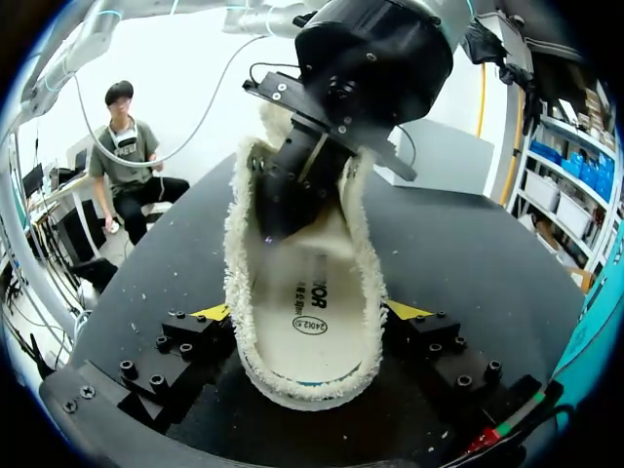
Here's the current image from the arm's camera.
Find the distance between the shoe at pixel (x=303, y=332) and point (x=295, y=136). 116mm
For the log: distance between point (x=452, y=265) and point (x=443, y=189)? 277mm
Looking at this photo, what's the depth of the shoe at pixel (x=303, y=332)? 92mm
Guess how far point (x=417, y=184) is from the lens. 370mm
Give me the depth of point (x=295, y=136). 124mm
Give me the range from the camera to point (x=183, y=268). 157mm
